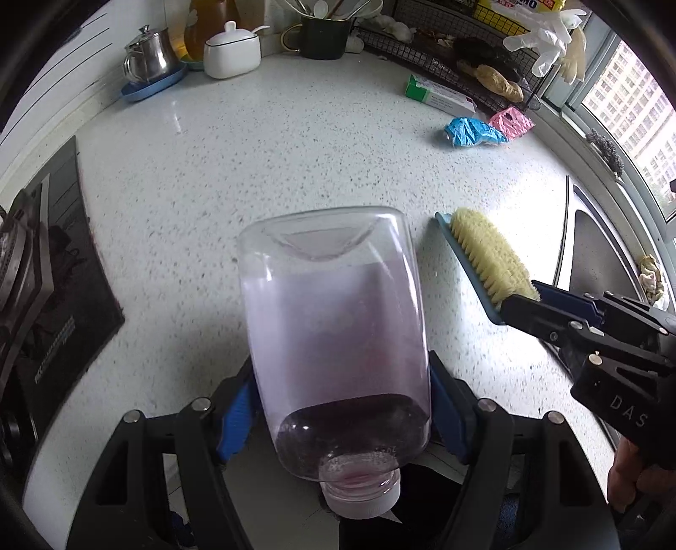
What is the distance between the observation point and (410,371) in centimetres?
9.0

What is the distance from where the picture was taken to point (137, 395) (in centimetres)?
12.0

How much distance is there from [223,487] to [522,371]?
0.698 feet

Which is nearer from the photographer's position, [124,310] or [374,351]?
[374,351]

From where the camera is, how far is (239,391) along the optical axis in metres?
0.087

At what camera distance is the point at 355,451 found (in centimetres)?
8.7

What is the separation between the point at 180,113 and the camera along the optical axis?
0.229 metres

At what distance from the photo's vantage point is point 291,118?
241 millimetres

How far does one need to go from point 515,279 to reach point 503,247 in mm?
32

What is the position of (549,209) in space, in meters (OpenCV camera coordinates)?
(0.290, -0.104, 0.262)

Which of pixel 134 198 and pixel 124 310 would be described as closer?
pixel 124 310

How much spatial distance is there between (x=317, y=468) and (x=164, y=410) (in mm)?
105

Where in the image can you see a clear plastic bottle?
(333,322)

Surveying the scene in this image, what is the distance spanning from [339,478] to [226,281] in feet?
0.438

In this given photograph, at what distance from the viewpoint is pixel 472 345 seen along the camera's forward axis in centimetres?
16.8

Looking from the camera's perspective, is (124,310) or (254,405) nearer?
(254,405)

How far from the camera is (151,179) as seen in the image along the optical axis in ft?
0.602

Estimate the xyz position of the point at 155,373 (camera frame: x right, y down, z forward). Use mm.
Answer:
(-116, 57, 129)
